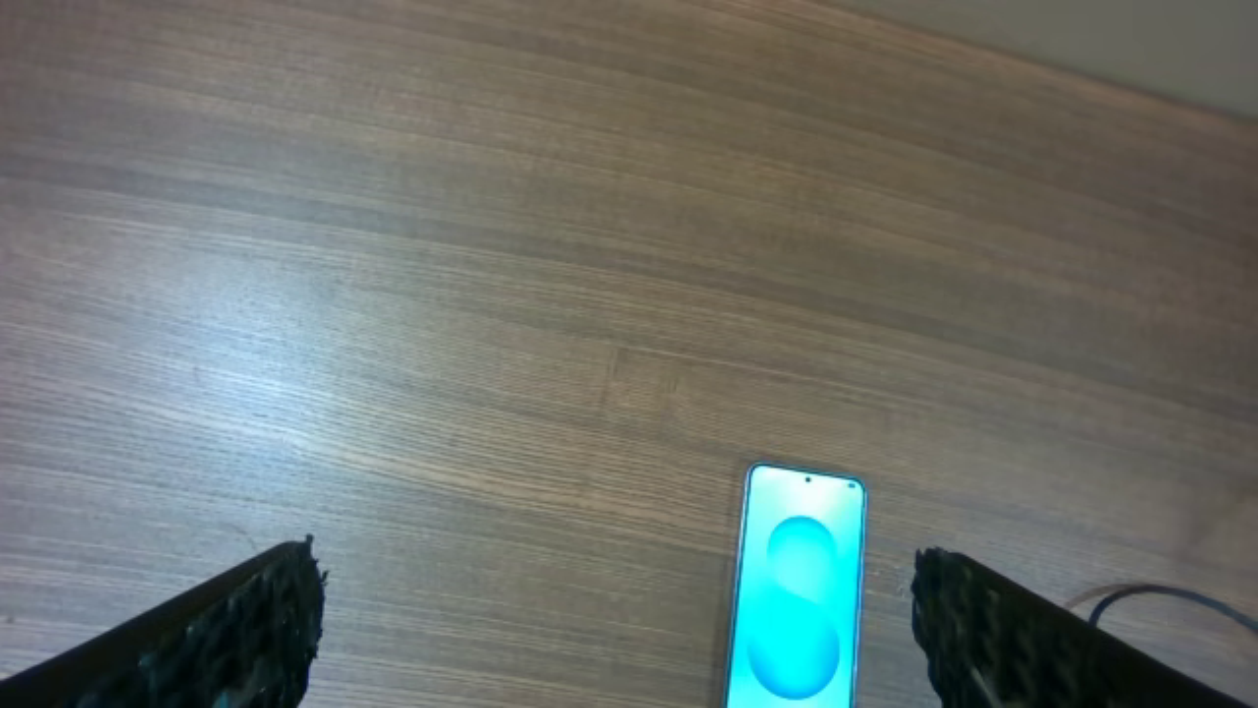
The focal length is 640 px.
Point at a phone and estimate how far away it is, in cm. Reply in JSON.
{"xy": [800, 541], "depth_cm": 35.5}
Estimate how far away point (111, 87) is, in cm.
37.8
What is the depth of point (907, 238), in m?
0.419
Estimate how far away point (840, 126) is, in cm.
43.4
